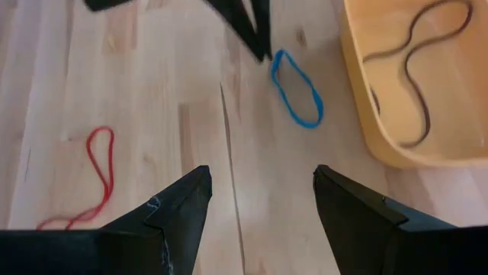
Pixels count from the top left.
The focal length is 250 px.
* **Fingers up or down in cam image for the yellow basket at x=447, y=66:** Up.
* **side offset from the gripper to the yellow basket at x=447, y=66:** 154 mm to the right.
* **jaw tips to the yellow basket at x=447, y=66 forward along the gripper's pointing direction:** 109 mm.
